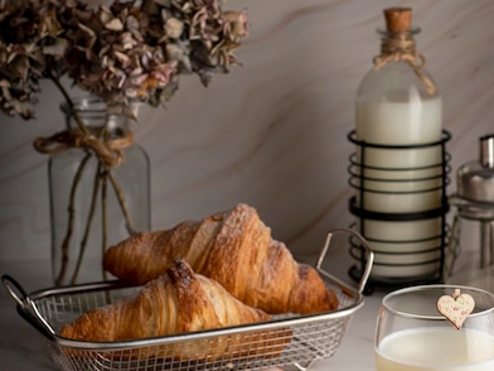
**From where the camera stands, is the wire mesh basket at (182, 348) or the glass milk bottle closer?
A: the wire mesh basket B: the glass milk bottle**
A

**What distance is the glass jar at (95, 191) from the camera at?
A: 75 centimeters B: 38 centimeters C: 147 centimeters**
C

**Which is nearer to us in this shot, the black metal bottle holder or the basket of croissants at (194, 308)?
A: the basket of croissants B: the black metal bottle holder**
A

